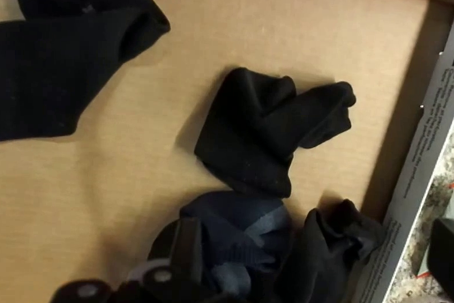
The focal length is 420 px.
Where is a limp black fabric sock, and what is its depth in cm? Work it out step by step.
Pixel: (266, 120)
Edge pixels: (265, 194), (281, 77)
Span in pixels = √((281 - 265)² + (194 - 77)²) = 118 px
True span ≈ 8.6 cm
Distance = focal length · true span / span in pixels = 420 · 8.6 / 118 = 30.6 cm
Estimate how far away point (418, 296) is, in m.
0.426
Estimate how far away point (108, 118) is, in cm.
30.5
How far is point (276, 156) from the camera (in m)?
0.303
